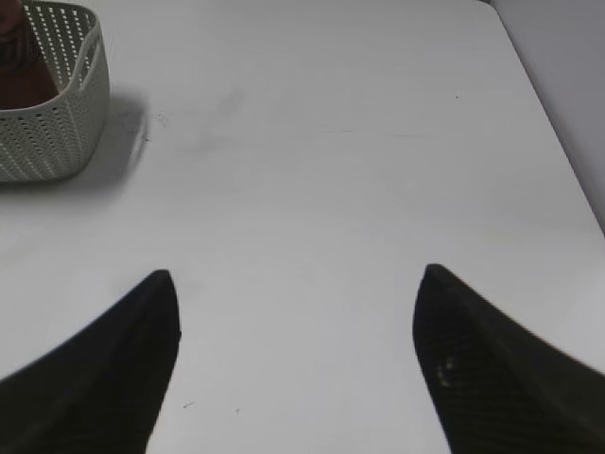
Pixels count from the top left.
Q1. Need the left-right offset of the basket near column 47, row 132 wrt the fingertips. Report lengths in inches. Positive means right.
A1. -7.1

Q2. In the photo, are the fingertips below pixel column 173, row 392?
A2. no

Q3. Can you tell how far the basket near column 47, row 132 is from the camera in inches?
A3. 13.5

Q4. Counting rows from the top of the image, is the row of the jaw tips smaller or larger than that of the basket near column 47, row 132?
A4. larger

